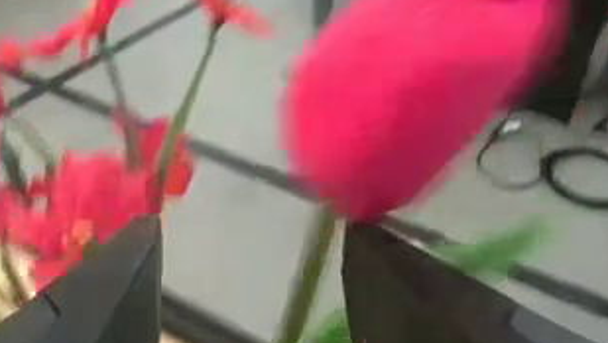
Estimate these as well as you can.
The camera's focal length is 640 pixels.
Pixel <581, 170> and pixel <172, 22> differ in depth, and the closer of them is pixel <581, 170>.
Along the camera's viewing axis, pixel <274, 300> is 1.59 m out.
The estimated depth of pixel <136, 89> from the camera is 2.31 m.
The range from the camera to pixel <235, 192> is 1.90 m.
Going straight from pixel <136, 89> to pixel <140, 75> covers 0.10 m.
The Euclidean distance from pixel <235, 192> to pixel <540, 286> measures 0.85 m.
Pixel <540, 286> has a depth from the camera of 1.79 m.
distance from pixel <172, 22> to pixel <274, 300> is roughly 1.62 m
